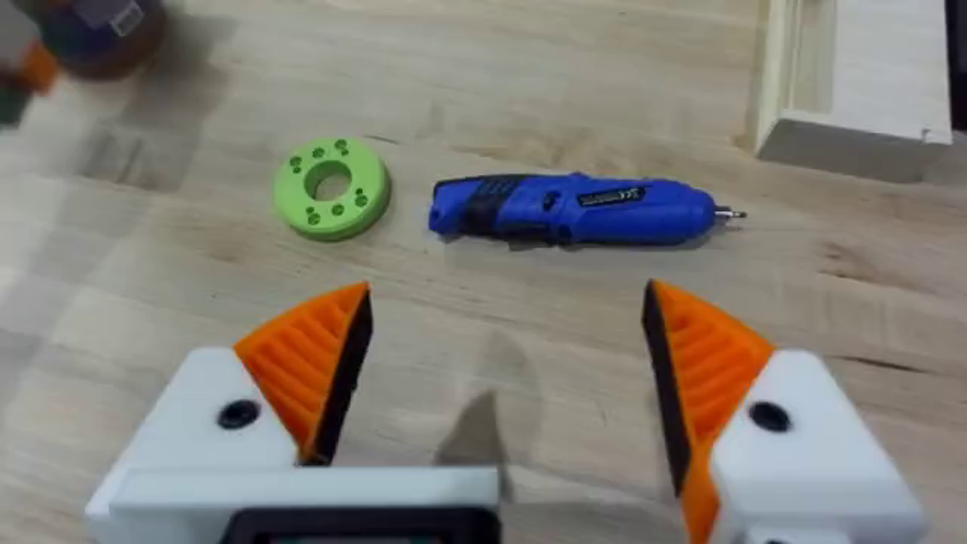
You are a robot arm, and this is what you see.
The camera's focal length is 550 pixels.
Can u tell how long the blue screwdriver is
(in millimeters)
221mm

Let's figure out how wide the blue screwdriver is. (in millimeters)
48mm

